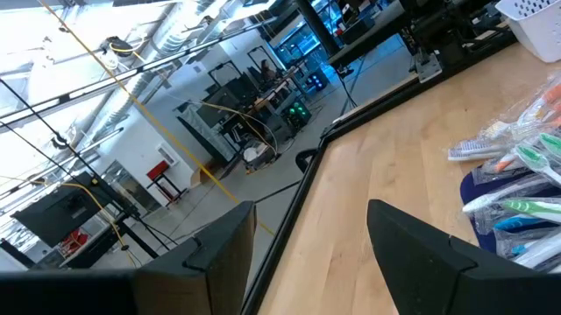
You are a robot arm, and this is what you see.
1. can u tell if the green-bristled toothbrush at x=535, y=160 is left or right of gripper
Right, that's it.
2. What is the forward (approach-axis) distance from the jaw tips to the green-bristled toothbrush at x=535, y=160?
Close to 14.9 cm.
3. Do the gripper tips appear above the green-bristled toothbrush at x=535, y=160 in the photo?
No.
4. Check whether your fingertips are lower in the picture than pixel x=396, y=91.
Yes.
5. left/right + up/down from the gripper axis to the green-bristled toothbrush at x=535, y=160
You'd move 22.3 cm right and 3.4 cm down.
